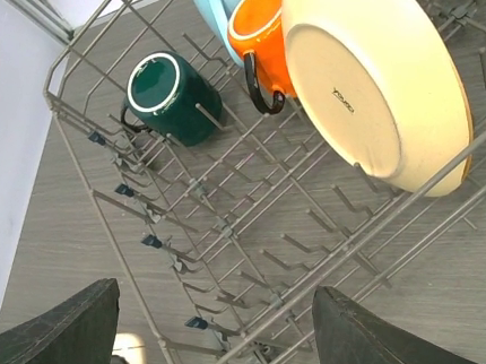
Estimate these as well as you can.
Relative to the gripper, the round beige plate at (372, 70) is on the right.
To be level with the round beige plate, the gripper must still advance 17 cm.
